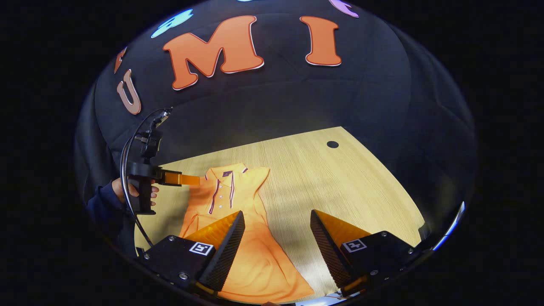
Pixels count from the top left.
Which is closer: the point at <330, 173>, the point at <355, 230>?
(A) the point at <330, 173> (B) the point at <355, 230>
(B)
In terms of depth, which comes first from the camera: the point at <307, 137> or the point at <319, 58>?
(A) the point at <307, 137> (B) the point at <319, 58>
(B)
How far is the point at <188, 205> from me, looking through this camera?
(A) 186 millimeters (B) 88 millimeters (C) 392 millimeters
(C)
Let me know the depth of the point at <346, 166>.
(A) 269 millimeters (B) 161 millimeters (C) 451 millimeters (D) 756 millimeters
(C)
Depth to the point at <171, 83>, please.
(A) 627 millimeters (B) 334 millimeters (C) 1178 millimeters
(B)
how far apart the point at <171, 83> and the point at <307, 137>
(A) 669 millimeters (B) 354 millimeters
(A)
How far is the point at <319, 58> from the point at <346, 166>?
(A) 215 millimeters (B) 475 millimeters (C) 319 millimeters (D) 145 millimeters
(B)
